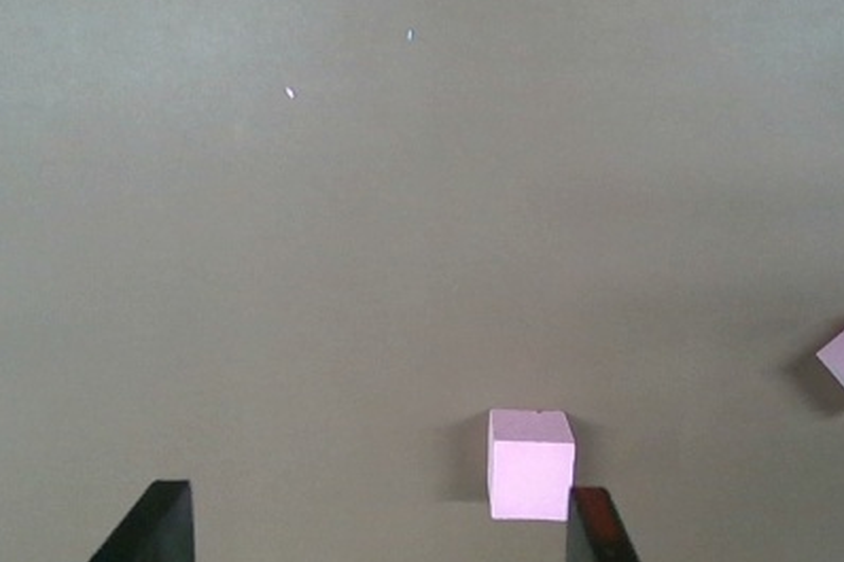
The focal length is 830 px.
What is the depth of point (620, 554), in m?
0.13
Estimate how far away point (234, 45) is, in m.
0.61
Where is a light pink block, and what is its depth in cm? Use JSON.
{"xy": [531, 440], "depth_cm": 60.8}
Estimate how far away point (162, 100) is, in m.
0.62
